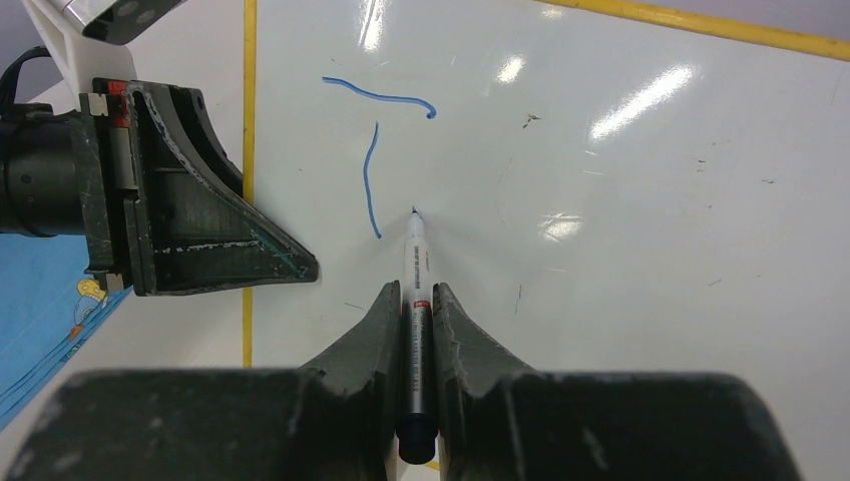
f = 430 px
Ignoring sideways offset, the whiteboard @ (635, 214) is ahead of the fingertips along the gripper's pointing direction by 35mm.
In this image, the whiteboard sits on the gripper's right.
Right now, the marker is 59mm from the gripper tips.
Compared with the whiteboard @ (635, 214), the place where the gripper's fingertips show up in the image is lower.
